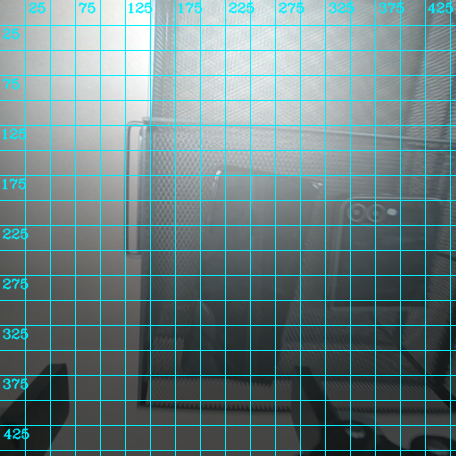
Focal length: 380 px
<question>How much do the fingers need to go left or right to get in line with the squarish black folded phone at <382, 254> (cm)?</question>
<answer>13.1 cm to the right</answer>
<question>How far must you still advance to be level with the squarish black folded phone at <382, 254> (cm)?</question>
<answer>~10.0 cm</answer>
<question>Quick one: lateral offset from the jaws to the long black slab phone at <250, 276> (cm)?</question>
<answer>4.0 cm to the right</answer>
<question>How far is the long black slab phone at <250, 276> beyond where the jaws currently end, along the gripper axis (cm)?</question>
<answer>~10.1 cm</answer>
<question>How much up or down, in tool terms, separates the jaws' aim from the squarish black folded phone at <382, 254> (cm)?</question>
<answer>3.7 cm up</answer>
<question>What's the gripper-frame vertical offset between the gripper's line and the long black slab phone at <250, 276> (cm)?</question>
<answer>2.1 cm up</answer>
